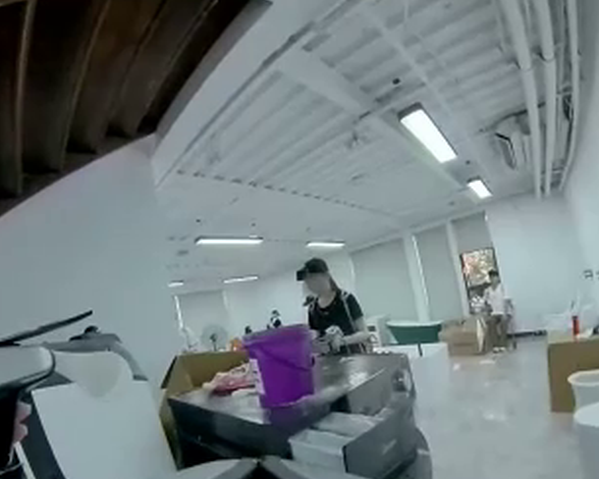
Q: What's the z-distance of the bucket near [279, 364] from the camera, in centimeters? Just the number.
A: 58.4
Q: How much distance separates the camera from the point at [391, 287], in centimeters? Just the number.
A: 515.4
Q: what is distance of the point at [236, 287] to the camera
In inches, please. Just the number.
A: 211.4
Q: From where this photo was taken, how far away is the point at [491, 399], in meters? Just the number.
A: 2.626
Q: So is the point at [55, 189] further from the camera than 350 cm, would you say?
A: nope
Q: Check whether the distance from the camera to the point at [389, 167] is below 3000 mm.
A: nope
